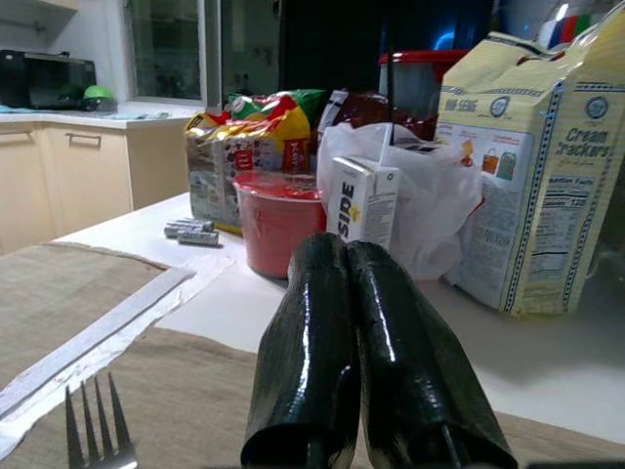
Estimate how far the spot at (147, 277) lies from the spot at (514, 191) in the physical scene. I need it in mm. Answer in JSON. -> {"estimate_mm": 309}
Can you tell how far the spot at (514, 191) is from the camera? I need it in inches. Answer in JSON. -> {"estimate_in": 11.3}
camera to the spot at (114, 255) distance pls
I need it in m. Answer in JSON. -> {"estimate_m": 0.386}
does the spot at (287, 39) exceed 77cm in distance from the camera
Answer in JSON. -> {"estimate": false}
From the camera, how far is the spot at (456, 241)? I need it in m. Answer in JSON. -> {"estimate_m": 0.325}
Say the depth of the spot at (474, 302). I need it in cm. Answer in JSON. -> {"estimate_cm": 33.9}
